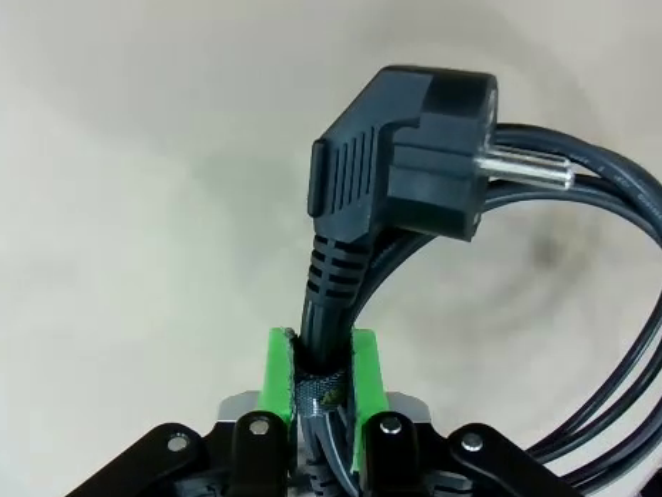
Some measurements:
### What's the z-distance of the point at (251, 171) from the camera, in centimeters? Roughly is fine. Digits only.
20

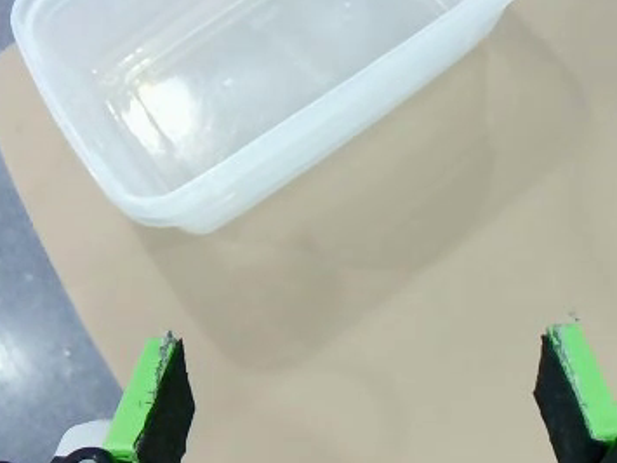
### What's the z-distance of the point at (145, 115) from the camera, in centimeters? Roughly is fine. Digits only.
46

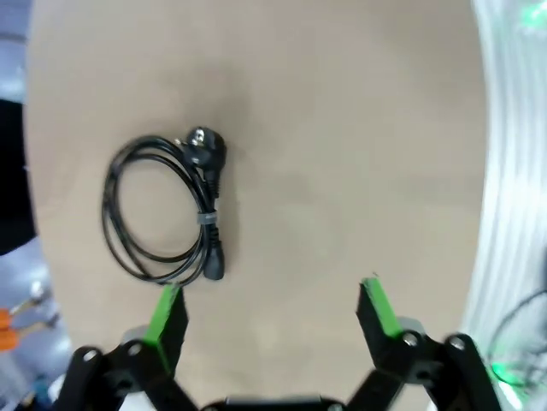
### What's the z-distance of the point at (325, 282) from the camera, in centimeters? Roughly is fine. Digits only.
31

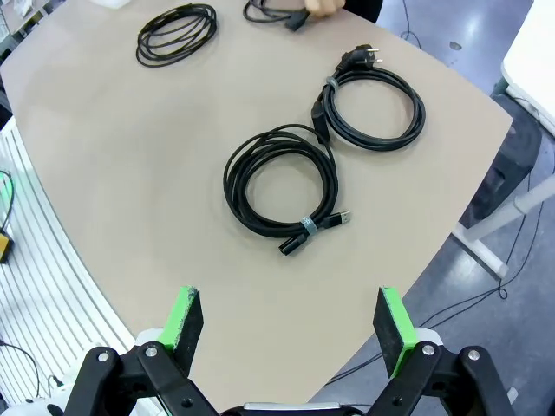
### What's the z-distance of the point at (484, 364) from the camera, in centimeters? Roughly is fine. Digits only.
8

